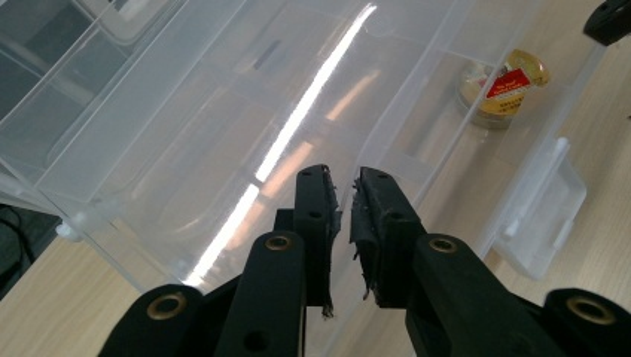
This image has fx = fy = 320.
the point at (229,194) behind the point at (188,335) (depth) (cm) ... 22.8
the point at (581,40) distance from viewpoint (cm) ... 30.2
the point at (540,232) compared to the point at (482,131), nearer ... point at (540,232)
point-to-point distance the point at (229,194)–the point at (188,335) (cm) ... 23.4
front-most of the point at (606,177), the point at (518,229) ... point at (518,229)
